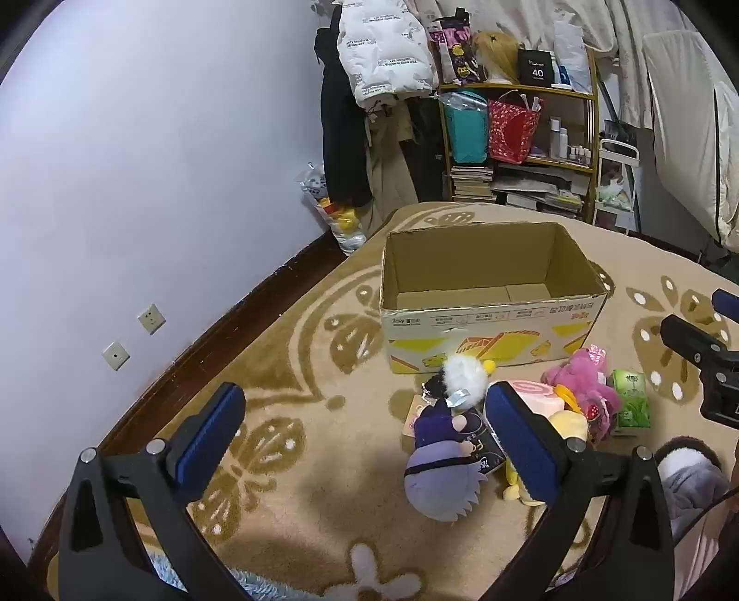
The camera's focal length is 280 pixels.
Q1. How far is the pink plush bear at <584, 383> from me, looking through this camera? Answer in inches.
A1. About 8.1 inches.

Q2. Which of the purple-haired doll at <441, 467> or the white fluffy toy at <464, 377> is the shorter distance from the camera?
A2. The purple-haired doll.

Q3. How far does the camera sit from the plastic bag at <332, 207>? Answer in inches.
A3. About 48.7 inches.

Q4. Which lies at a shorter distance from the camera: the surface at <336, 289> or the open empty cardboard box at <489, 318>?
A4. The open empty cardboard box at <489, 318>.

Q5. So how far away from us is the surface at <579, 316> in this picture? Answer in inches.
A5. About 9.4 inches.

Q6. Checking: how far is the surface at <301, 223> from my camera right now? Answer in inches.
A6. About 52.3 inches.

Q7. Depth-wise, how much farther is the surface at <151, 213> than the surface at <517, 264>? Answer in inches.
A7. About 14.9 inches.

